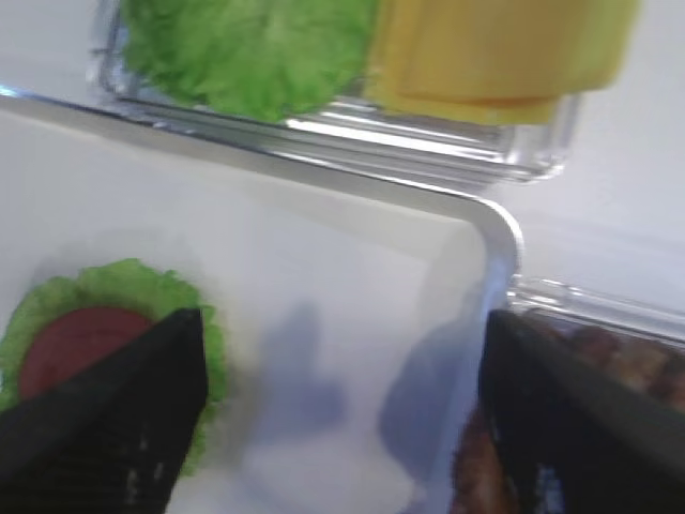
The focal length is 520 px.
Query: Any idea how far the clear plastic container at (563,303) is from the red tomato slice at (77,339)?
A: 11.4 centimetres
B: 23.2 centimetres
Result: B: 23.2 centimetres
